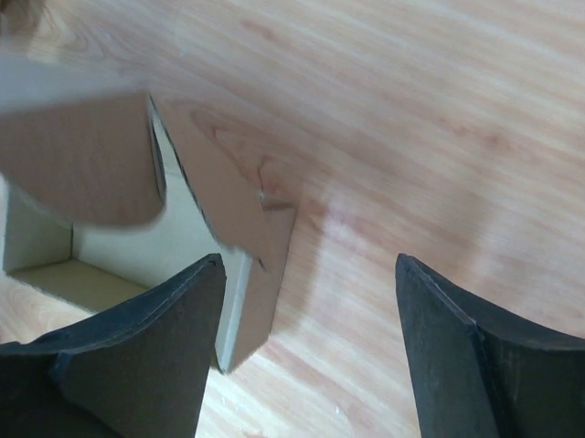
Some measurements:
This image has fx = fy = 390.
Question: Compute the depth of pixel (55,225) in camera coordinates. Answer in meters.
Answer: Roughly 0.295 meters

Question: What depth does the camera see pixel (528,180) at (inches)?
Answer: Roughly 7.6 inches

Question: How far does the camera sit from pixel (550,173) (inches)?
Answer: Roughly 7.5 inches

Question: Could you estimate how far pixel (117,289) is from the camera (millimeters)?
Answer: Roughly 283 millimeters

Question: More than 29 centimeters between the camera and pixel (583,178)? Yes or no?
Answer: No

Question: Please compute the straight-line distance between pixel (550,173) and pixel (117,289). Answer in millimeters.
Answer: Roughly 280 millimeters

